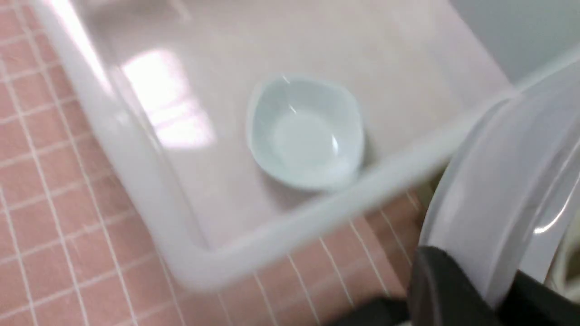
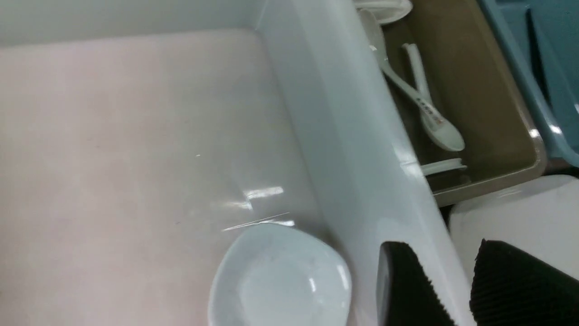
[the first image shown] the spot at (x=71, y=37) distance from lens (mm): 309
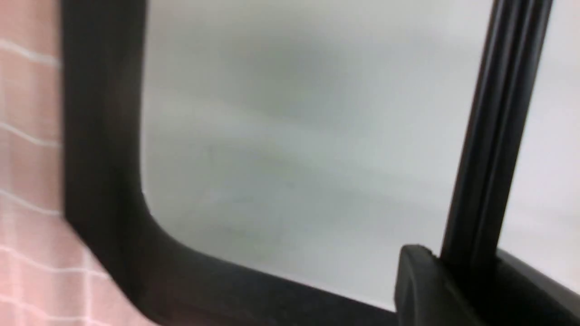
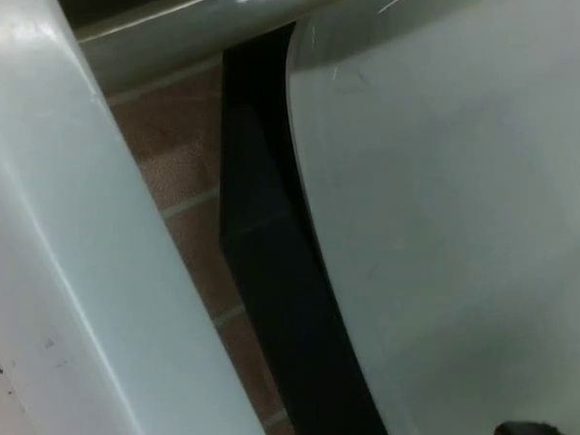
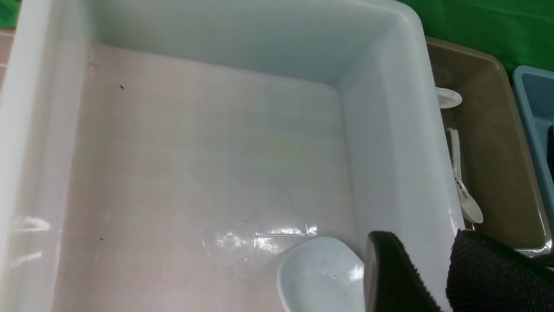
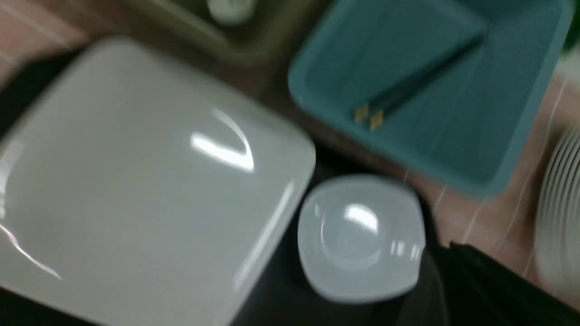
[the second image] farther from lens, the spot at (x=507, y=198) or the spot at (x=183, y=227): spot at (x=507, y=198)
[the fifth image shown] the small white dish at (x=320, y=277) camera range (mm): 453
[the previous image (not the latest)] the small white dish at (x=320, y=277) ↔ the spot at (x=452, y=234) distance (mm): 155
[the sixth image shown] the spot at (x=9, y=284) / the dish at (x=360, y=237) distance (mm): 284
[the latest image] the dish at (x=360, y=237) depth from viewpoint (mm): 383
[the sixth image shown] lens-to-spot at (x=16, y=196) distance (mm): 310
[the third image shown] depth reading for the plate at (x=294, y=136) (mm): 170
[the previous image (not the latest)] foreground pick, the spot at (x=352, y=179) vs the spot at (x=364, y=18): spot at (x=364, y=18)
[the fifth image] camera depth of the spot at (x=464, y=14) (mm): 529
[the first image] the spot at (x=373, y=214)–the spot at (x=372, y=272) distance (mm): 62
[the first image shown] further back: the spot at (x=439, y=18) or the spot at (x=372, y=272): spot at (x=439, y=18)
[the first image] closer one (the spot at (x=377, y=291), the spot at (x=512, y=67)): spot at (x=377, y=291)
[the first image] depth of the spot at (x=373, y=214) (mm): 445
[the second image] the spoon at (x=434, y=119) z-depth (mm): 497
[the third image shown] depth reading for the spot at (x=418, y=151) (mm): 167
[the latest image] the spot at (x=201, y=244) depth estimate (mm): 344
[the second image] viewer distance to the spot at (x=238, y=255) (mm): 379
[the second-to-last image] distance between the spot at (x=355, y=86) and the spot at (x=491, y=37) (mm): 220
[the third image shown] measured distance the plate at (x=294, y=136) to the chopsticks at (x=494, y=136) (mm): 97
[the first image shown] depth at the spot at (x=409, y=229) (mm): 443
